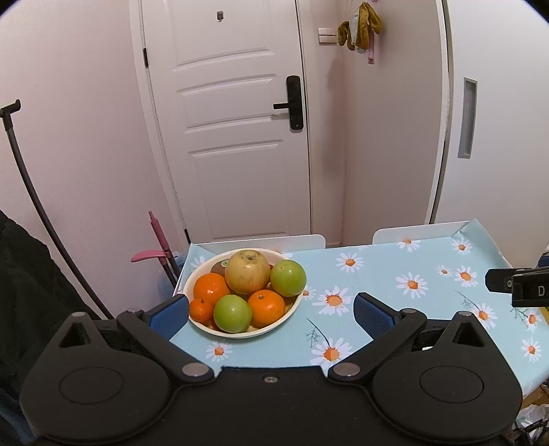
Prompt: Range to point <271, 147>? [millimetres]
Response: About 1241 mm

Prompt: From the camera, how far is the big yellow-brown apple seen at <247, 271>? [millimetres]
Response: About 372 mm

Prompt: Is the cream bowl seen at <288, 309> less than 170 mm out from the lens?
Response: No

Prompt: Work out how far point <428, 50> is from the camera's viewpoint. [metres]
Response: About 0.37 m

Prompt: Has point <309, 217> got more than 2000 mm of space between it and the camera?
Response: No

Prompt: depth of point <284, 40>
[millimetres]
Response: About 929 mm

